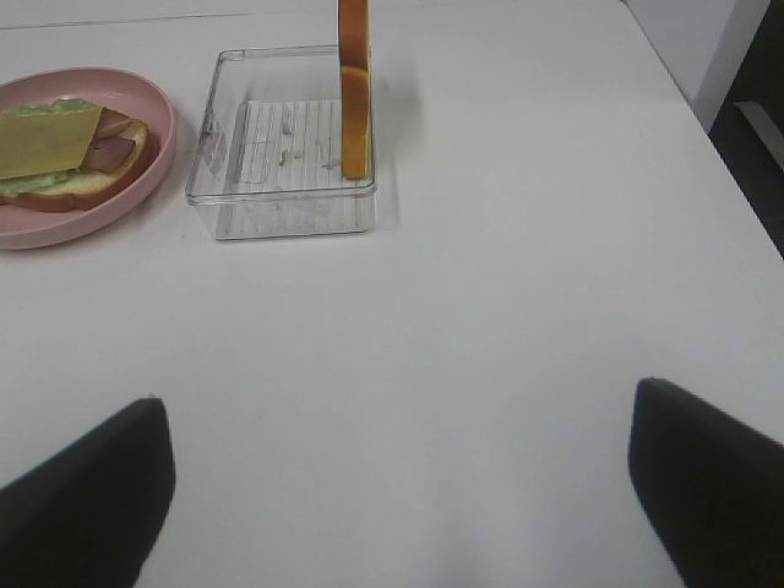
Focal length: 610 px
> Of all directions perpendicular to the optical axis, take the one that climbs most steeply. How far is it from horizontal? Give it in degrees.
38
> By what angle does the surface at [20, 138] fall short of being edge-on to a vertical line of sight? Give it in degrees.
88
